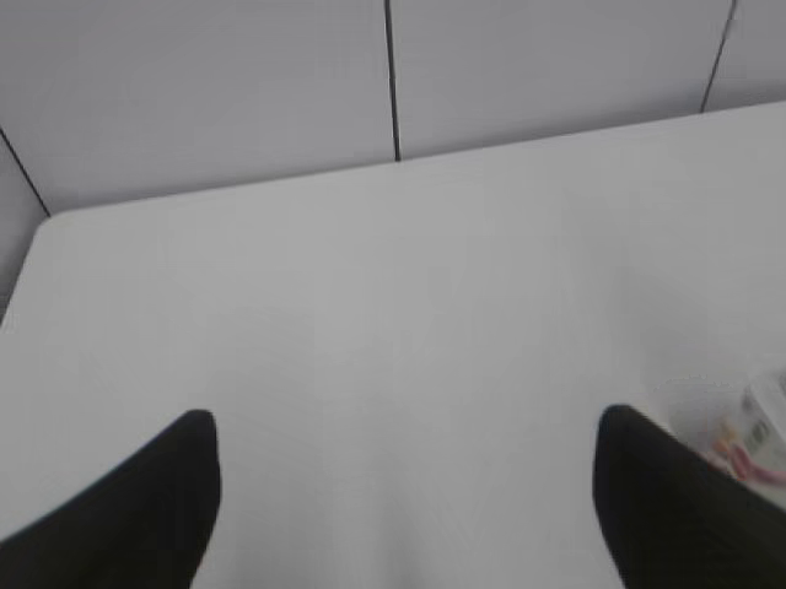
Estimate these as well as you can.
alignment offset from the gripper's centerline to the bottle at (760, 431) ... right: 20.3 centimeters / down: 12.9 centimeters
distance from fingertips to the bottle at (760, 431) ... 30.6 centimeters
